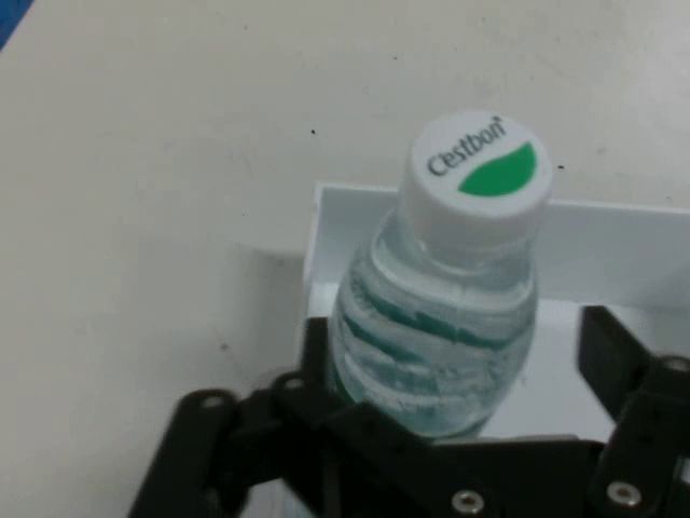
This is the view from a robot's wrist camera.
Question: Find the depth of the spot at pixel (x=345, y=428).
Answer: It's about 113mm away.

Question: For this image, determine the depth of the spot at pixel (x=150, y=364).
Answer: Maybe 287mm.

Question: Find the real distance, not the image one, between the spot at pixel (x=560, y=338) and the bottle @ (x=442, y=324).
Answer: Straight line: 163mm.

